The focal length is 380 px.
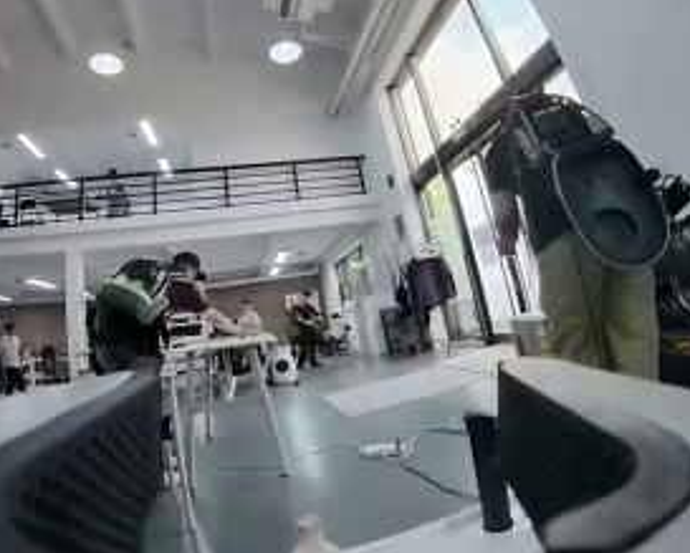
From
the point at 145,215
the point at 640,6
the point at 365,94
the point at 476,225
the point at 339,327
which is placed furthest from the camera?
the point at 339,327

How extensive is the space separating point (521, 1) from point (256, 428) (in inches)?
190.86

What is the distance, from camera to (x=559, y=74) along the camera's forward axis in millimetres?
3058

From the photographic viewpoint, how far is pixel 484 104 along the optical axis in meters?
3.996

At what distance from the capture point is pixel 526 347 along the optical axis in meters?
2.956

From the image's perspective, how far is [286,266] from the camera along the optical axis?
7.878 meters

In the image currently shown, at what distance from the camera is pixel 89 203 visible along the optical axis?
574.2 centimetres

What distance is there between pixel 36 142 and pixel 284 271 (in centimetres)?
540.7

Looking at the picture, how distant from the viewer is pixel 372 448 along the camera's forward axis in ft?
7.343

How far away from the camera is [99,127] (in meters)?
5.630

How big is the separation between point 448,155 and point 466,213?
33.25 inches

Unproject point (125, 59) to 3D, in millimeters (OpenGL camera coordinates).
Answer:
(-4138, 3868, -5679)

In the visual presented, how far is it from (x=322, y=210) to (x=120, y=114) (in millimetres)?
4088

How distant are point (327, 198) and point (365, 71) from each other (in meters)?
2.404

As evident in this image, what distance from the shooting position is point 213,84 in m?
6.316

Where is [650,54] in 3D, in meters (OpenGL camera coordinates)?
(2.077, 1.362, -1.858)

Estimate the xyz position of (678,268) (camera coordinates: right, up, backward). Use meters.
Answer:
(1.595, -0.041, -1.527)

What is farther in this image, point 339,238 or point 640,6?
point 339,238

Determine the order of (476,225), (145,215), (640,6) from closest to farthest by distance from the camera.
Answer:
(640,6) < (476,225) < (145,215)

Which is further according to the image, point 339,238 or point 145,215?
point 339,238

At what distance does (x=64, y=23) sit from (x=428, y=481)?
7472 mm

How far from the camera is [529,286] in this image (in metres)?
4.171

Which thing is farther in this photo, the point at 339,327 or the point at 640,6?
the point at 339,327
